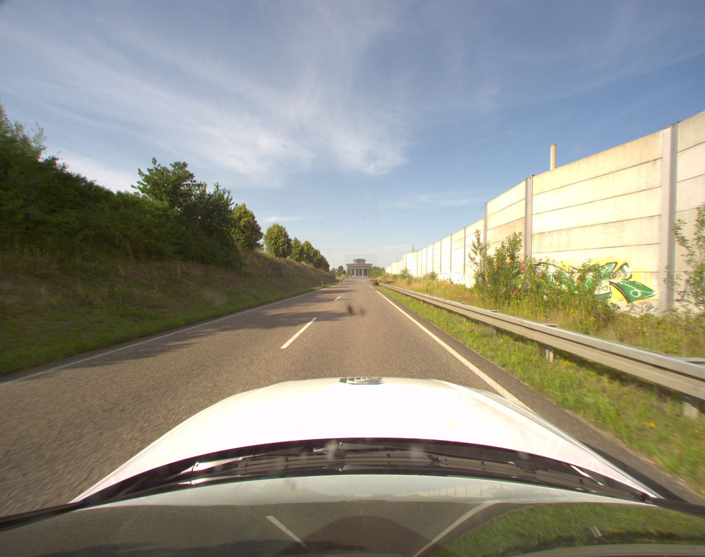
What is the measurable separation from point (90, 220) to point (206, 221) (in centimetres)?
1035

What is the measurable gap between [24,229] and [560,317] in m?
19.0

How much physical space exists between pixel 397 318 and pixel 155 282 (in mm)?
12853

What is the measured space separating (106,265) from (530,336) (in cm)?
1599

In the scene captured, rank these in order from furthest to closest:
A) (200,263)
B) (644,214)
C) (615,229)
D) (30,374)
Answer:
(200,263) → (615,229) → (644,214) → (30,374)

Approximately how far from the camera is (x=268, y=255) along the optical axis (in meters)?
44.4

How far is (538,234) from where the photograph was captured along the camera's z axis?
44.5ft

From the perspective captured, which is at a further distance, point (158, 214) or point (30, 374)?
point (158, 214)

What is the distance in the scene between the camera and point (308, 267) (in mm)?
74149

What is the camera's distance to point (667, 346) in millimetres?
5092

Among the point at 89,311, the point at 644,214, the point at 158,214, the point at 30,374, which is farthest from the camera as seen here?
the point at 158,214

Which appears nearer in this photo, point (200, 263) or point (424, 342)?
point (424, 342)

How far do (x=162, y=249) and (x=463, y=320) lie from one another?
17.0 metres

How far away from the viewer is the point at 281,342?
20.4 ft

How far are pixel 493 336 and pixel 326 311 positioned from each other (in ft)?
24.2

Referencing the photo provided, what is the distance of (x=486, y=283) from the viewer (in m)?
12.4

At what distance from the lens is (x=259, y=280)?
26984 mm

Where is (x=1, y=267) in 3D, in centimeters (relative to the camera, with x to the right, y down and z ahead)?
(-1140, -29, 845)

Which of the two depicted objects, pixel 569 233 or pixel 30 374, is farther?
pixel 569 233

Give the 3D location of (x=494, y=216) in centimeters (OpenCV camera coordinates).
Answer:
(931, -405, 1786)

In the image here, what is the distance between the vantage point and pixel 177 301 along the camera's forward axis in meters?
13.3

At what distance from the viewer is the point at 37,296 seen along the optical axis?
8.38 metres

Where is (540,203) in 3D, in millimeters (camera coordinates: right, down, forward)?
(9330, -3712, 13478)
